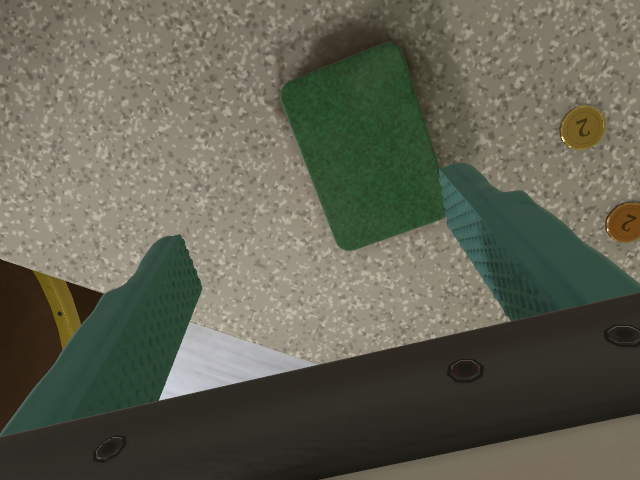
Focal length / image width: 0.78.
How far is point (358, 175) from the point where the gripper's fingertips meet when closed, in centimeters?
8.6

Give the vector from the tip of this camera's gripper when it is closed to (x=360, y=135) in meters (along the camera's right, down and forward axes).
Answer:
(0.022, -0.050, 0.072)

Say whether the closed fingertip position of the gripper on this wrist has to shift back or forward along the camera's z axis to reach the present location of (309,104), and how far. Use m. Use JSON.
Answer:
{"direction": "forward", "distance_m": 0.069}

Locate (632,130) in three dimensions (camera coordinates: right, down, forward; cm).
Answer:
(17.6, -6.2, 28.4)

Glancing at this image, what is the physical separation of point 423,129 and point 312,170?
0.060 m

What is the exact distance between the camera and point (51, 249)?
314 mm

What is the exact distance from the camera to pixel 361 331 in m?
0.323

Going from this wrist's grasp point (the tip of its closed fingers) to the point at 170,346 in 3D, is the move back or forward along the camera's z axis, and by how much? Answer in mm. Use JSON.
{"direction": "back", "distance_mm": 35}

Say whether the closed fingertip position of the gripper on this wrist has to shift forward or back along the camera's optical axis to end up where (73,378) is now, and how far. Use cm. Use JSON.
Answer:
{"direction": "back", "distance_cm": 7.5}

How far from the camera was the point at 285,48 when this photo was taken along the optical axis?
0.911 ft

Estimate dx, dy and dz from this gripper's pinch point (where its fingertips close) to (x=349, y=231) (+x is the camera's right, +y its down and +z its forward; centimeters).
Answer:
(1.8, -0.1, 8.6)

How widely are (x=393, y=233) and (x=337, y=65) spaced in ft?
0.298

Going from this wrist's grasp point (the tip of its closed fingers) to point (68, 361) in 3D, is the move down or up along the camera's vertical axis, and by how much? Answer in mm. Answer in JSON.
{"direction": "down", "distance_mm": 32}

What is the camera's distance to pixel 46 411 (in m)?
0.102

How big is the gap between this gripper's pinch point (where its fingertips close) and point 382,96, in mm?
101

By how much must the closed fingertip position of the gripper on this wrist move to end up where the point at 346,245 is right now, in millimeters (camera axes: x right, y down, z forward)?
(16, 6, 89)

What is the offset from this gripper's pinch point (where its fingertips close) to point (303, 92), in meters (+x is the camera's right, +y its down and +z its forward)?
(-0.007, -0.070, 0.067)

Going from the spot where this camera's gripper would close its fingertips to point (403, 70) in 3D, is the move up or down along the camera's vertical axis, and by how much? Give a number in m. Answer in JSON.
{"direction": "up", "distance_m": 0.080}

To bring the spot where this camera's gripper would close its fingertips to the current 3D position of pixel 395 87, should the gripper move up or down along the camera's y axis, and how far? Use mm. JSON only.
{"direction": "up", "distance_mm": 72}

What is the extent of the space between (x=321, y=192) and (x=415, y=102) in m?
0.066
